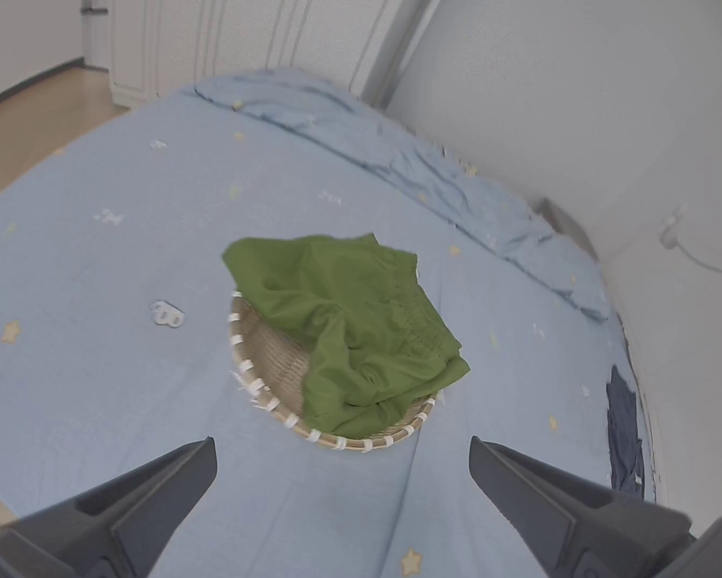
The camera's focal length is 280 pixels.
* **pixel (142,311) z distance from camera:** 11.8 inches.
* **pixel (511,202) z distance from camera:** 35.5 inches.
* **pixel (531,223) z distance from camera:** 34.5 inches.
* **pixel (152,425) z distance from camera:** 9.2 inches.
* **pixel (307,180) z distance from camera:** 23.8 inches.
* **pixel (290,467) z distance from camera:** 10.8 inches.
* **range to pixel (483,291):** 24.9 inches.
* **range pixel (483,291) to pixel (152,425):** 26.4 inches.
